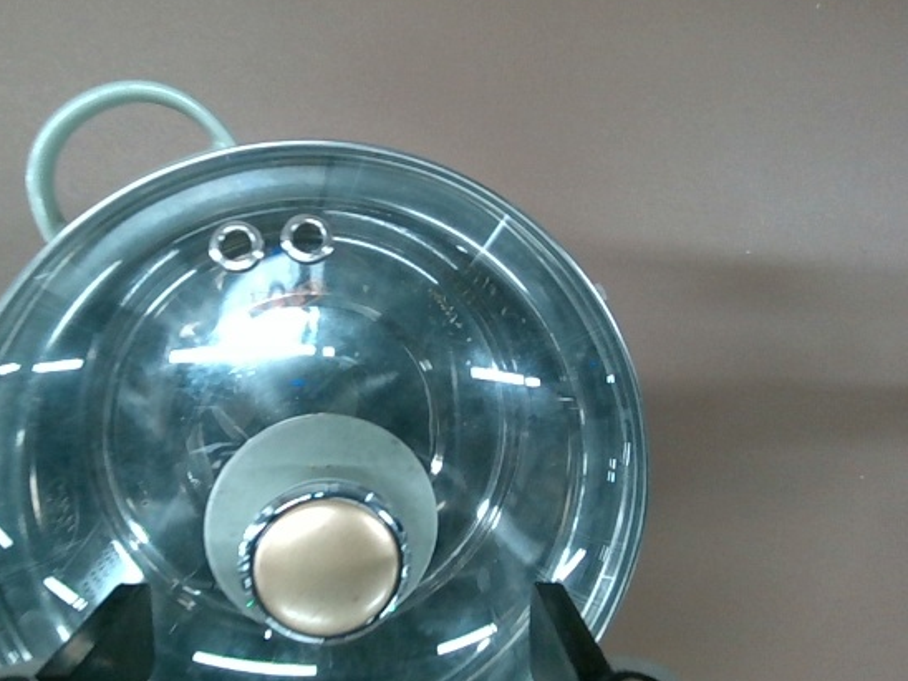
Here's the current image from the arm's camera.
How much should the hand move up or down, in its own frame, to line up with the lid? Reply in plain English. Go 3.3 cm up.
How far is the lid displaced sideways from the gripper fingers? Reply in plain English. Should be 0.8 cm left.
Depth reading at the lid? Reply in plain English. Roughly 17.4 cm.
